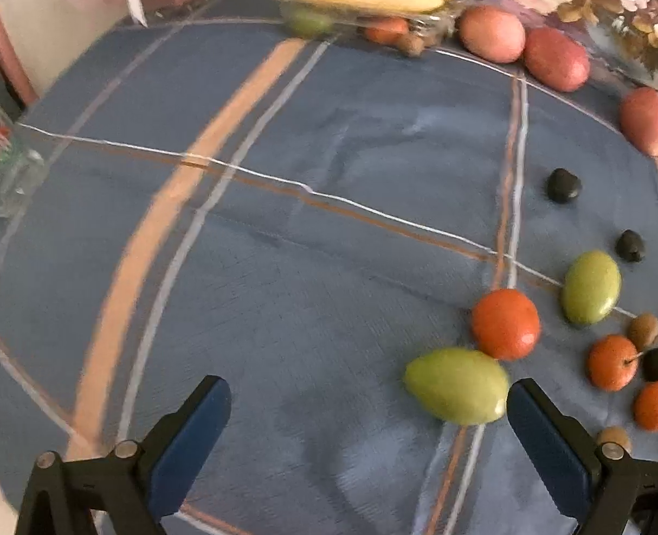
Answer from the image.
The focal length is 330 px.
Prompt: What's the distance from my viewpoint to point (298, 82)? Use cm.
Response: 19.3

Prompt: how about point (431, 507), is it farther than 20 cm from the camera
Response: No.

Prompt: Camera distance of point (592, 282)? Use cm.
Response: 12.0

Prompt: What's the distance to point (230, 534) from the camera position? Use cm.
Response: 10.1

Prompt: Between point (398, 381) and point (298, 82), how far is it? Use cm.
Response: 18.5

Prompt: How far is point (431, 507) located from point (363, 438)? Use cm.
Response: 4.4

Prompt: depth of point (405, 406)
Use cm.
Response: 12.6

